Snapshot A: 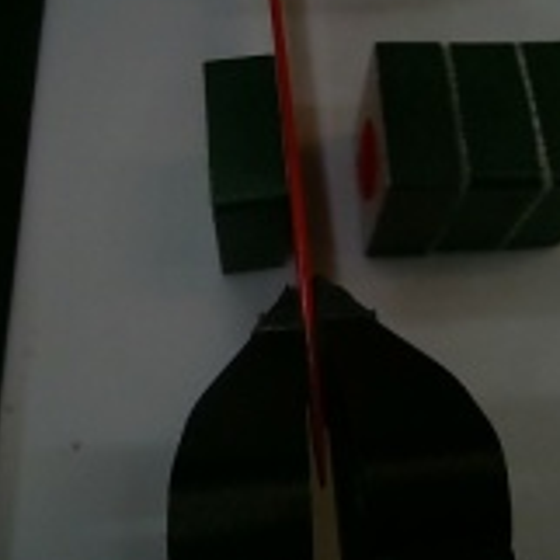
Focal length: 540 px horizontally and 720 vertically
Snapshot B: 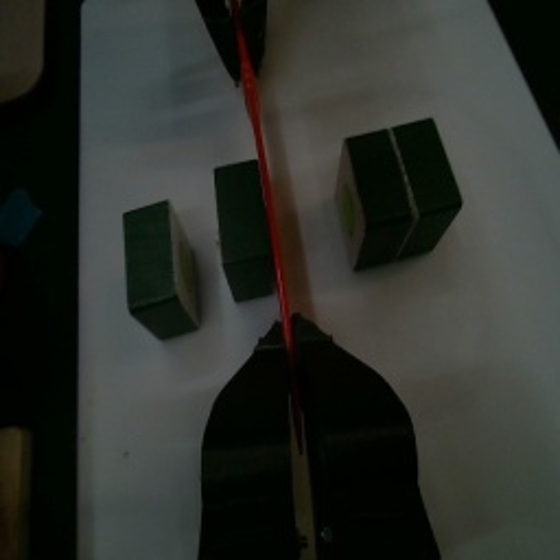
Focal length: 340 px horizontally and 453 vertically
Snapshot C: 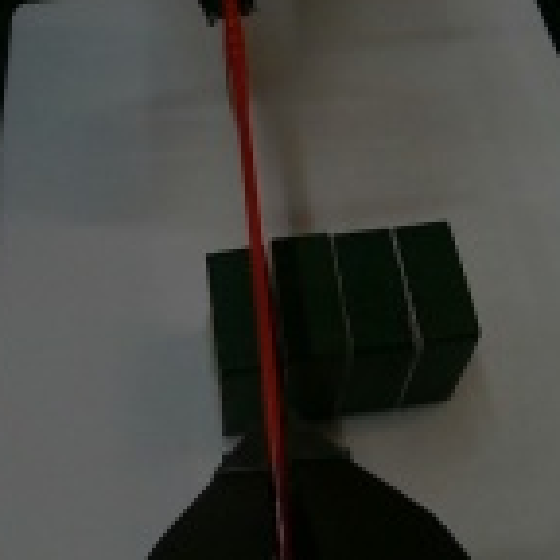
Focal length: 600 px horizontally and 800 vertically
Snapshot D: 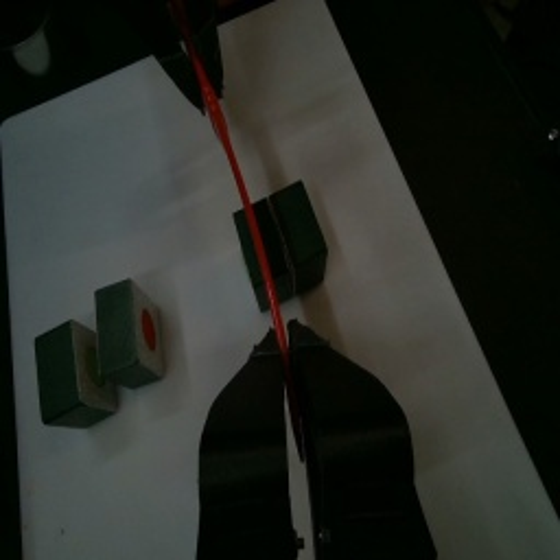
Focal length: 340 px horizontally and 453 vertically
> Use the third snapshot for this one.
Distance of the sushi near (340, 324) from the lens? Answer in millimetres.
Roughly 190 millimeters.
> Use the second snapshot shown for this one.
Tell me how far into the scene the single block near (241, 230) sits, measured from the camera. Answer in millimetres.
Estimated at 142 millimeters.
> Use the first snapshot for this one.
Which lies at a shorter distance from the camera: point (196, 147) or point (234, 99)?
Point (234, 99), I think.
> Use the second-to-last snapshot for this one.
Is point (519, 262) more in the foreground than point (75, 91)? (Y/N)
Y
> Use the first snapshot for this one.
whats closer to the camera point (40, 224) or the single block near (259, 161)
That would be the single block near (259, 161).
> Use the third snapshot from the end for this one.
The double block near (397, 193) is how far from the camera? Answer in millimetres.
I'd say 143 millimeters.
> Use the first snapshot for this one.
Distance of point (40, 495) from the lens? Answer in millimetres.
It's about 162 millimeters away.
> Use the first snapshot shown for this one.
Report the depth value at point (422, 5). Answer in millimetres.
Approximately 207 millimeters.
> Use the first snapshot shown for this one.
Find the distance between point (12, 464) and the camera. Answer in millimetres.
It's 164 millimeters away.
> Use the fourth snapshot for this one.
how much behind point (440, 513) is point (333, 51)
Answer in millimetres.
Approximately 105 millimeters.
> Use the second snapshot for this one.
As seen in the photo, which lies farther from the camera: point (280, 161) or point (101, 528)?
I'd go with point (280, 161).
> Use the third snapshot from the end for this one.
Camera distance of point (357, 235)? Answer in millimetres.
That's 154 millimeters.
